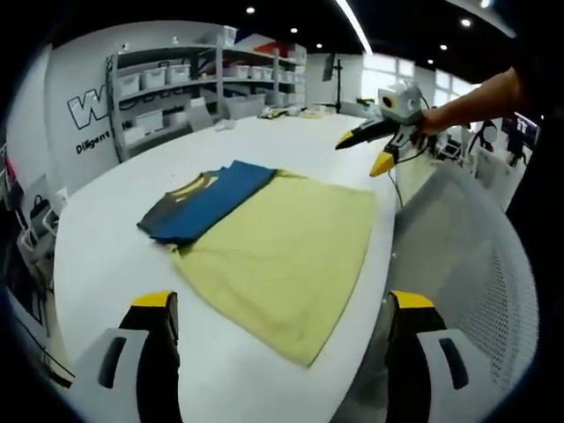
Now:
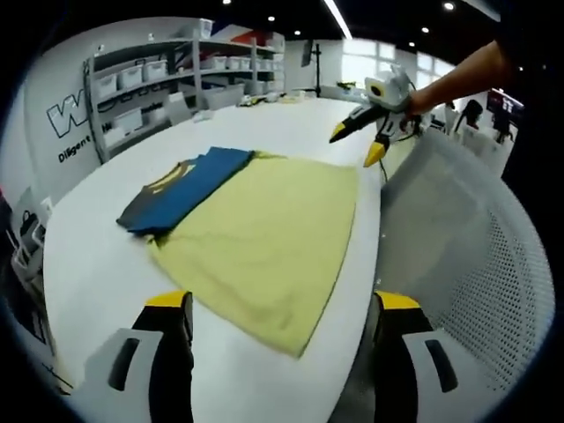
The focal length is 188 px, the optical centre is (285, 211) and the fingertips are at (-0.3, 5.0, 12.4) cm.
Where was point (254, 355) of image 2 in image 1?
[267, 363]
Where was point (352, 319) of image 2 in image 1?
[359, 336]
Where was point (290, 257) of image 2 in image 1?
[307, 276]
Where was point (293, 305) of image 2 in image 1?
[306, 320]
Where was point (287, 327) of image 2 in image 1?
[300, 340]
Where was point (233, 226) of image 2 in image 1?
[255, 243]
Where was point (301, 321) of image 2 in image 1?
[313, 335]
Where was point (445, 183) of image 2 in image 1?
[460, 208]
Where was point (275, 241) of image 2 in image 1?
[294, 261]
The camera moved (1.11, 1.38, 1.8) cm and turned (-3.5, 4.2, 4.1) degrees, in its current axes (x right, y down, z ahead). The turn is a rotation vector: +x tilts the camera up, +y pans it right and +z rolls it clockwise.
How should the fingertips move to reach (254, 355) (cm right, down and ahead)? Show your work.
Match in image 1: (267, 363)
Lens distortion: too large to triangulate
Depth ≈ 13.0 cm
Right of the camera ≈ -2.8 cm
Down from the camera ≈ 13.0 cm
Offset = (right, down, depth) - fingertips = (-2.8, 13.0, 13.0) - (-0.3, 5.0, 12.4) = (-2.5, 8.0, 0.6) cm
Between the fingers? no
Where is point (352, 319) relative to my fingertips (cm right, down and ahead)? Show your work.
Match in image 1: (359, 336)
Lens distortion: too large to triangulate
Depth ≈ 15.6 cm
Right of the camera ≈ 6.7 cm
Down from the camera ≈ 10.8 cm
Offset = (right, down, depth) - fingertips = (6.7, 10.8, 15.6) - (-0.3, 5.0, 12.4) = (7.0, 5.8, 3.2) cm
Between the fingers? no
